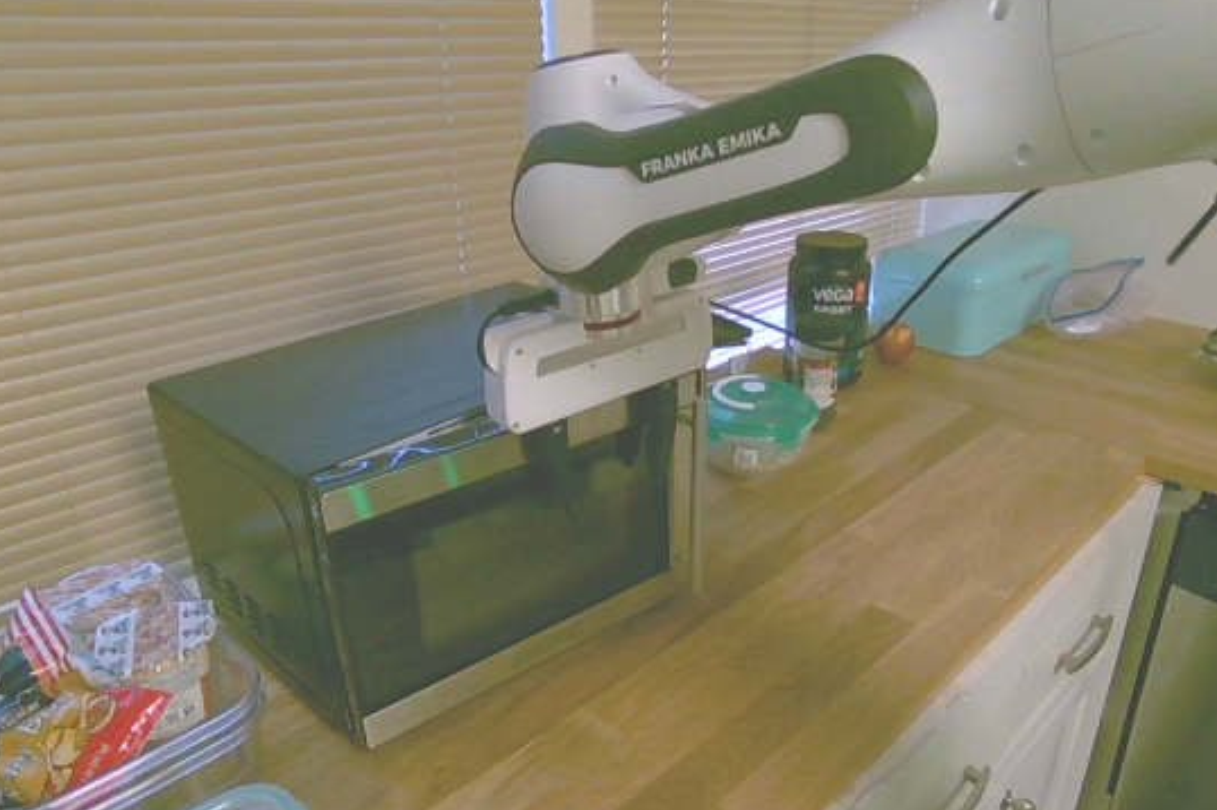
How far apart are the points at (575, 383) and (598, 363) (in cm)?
2.4
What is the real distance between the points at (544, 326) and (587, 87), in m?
0.166
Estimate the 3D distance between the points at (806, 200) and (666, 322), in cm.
29.2
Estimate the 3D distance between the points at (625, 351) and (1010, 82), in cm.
36.7
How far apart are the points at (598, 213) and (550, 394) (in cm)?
20.7
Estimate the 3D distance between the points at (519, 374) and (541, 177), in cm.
18.0
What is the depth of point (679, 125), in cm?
45.8
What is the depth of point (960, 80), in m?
0.398
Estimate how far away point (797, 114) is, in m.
0.421
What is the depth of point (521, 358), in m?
0.648
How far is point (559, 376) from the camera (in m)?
0.674
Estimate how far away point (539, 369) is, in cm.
66.4
